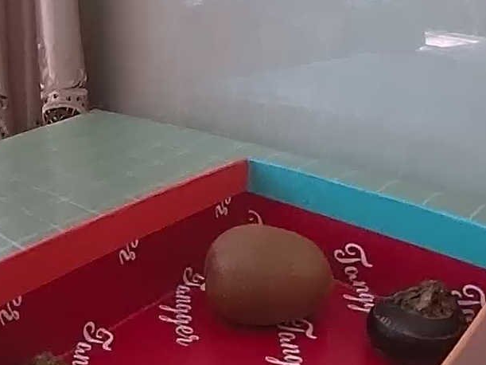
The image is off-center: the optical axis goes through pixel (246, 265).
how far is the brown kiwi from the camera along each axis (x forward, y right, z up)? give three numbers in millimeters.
268, 12, -6

